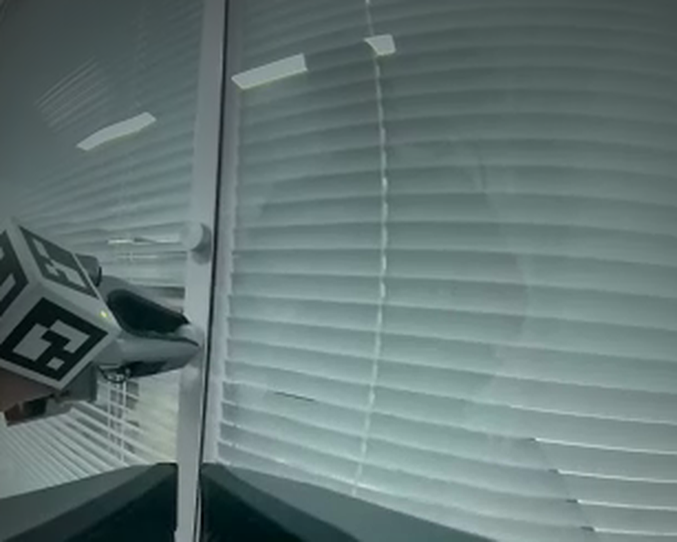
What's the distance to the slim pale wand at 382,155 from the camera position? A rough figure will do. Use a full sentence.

The image puts the slim pale wand at 382,155 at a depth of 303 millimetres.

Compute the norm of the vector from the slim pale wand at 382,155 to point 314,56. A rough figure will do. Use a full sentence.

Measured in 3D, the distance from the slim pale wand at 382,155 to point 314,56 is 130 millimetres.

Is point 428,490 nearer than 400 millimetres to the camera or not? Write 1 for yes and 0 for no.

1

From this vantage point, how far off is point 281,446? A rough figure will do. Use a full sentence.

From the viewpoint of this photo, point 281,446 is 286 millimetres away.

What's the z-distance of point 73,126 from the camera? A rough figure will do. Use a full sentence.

Along the camera's viewing axis, point 73,126 is 403 millimetres out.

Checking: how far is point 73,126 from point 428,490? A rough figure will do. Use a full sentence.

Point 428,490 lies at a distance from point 73,126 of about 664 millimetres.

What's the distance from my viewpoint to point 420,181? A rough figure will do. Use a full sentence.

The distance between the lens and point 420,181 is 294 millimetres.

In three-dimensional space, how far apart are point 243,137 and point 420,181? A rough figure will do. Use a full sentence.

A string stretched from point 243,137 to point 420,181 would measure 176 millimetres.

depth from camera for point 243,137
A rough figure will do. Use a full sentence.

The image puts point 243,137 at a depth of 329 millimetres.

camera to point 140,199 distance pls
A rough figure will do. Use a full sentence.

Looking through the camera, point 140,199 is about 351 millimetres away.

